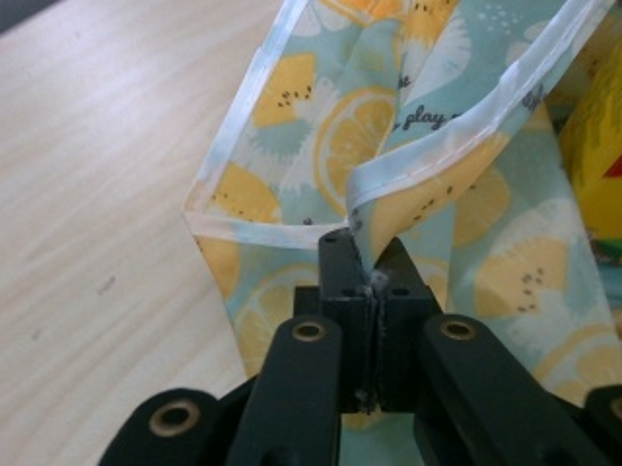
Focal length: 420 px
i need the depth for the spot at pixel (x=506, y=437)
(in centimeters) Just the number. 5.0
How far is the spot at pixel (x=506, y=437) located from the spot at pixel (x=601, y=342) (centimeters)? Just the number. 6.4
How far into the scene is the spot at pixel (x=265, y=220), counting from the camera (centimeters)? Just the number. 17.8
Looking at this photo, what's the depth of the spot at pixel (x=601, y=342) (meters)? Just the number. 0.096
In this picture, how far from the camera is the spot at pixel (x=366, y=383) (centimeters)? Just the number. 8.3
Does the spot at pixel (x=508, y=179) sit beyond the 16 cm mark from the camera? No.
